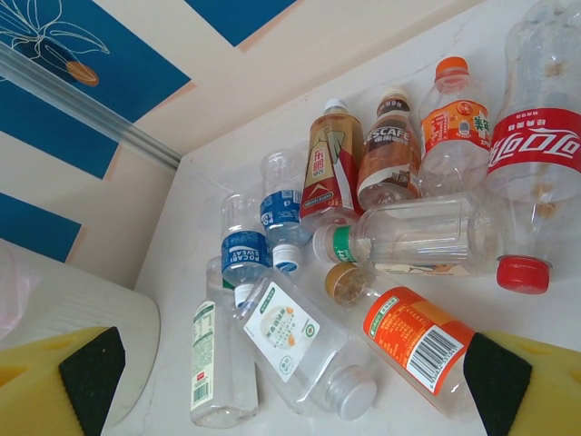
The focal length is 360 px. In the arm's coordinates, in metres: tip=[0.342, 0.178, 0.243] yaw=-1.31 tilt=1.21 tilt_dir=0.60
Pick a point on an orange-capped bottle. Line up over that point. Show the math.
Orange-capped bottle: at (454, 117)
Spot straight below the gripper: (518, 419)
Gap right in the picture: about 0.036 m, ignoring height (the point only appears left of the landing spot because of the viewpoint)
Gap up in the picture: about 0.221 m
Picture right, in the arm's axes = (cos(yaw), sin(yaw)) = (cos(-1.31), sin(-1.31)) = (0.258, -0.966)
Picture up, in the arm's axes = (-sin(yaw), cos(yaw)) = (0.966, 0.258)
Move = gap right * picture right + gap up * picture up = 0.036 * (0.258, -0.966) + 0.221 * (0.966, 0.258) = (0.223, 0.022) m
Goal = tip + move = (0.342, 0.178) + (0.223, 0.022) = (0.565, 0.200) m
Length of the move = sqrt(0.223^2 + 0.022^2) = 0.224 m
Lined up already (within 0.02 m)? 0.224 >= 0.02, so no
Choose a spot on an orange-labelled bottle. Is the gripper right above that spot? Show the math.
Orange-labelled bottle: at (413, 337)
Spot straight below the gripper: (518, 419)
Gap right in the picture: about -0.036 m
Gap up in the picture: about 0.048 m
Picture right, in the arm's axes = (cos(yaw), sin(yaw)) = (cos(-1.31), sin(-1.31)) = (0.258, -0.966)
Picture up, in the arm's axes = (-sin(yaw), cos(yaw)) = (0.966, 0.258)
Move = gap right * picture right + gap up * picture up = -0.036 * (0.258, -0.966) + 0.048 * (0.966, 0.258) = (0.037, 0.047) m
Goal = tip + move = (0.342, 0.178) + (0.037, 0.047) = (0.379, 0.225) m
Length of the move = sqrt(0.037^2 + 0.047^2) = 0.060 m
Lined up (within 0.02 m)? 0.060 >= 0.02, so no
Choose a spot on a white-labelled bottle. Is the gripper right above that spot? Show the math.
White-labelled bottle: at (290, 333)
Spot straight below the gripper: (518, 419)
Gap right in the picture: about -0.156 m
Gap up in the picture: about 0.077 m
Picture right, in the arm's axes = (cos(yaw), sin(yaw)) = (cos(-1.31), sin(-1.31)) = (0.258, -0.966)
Picture up, in the arm's axes = (-sin(yaw), cos(yaw)) = (0.966, 0.258)
Move = gap right * picture right + gap up * picture up = -0.156 * (0.258, -0.966) + 0.077 * (0.966, 0.258) = (0.034, 0.171) m
Goal = tip + move = (0.342, 0.178) + (0.034, 0.171) = (0.376, 0.349) m
Length of the move = sqrt(0.034^2 + 0.171^2) = 0.174 m
Lined up (within 0.02 m)? 0.174 >= 0.02, so no
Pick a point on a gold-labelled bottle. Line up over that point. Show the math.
Gold-labelled bottle: at (328, 163)
Spot straight below the gripper: (518, 419)
Gap right in the picture: about -0.090 m
Gap up in the picture: about 0.239 m
Picture right, in the arm's axes = (cos(yaw), sin(yaw)) = (cos(-1.31), sin(-1.31)) = (0.258, -0.966)
Picture up, in the arm's axes = (-sin(yaw), cos(yaw)) = (0.966, 0.258)
Move = gap right * picture right + gap up * picture up = -0.090 * (0.258, -0.966) + 0.239 * (0.966, 0.258) = (0.208, 0.149) m
Goal = tip + move = (0.342, 0.178) + (0.208, 0.149) = (0.550, 0.327) m
Length of the move = sqrt(0.208^2 + 0.149^2) = 0.256 m
Lined up already (within 0.02 m)? 0.256 >= 0.02, so no
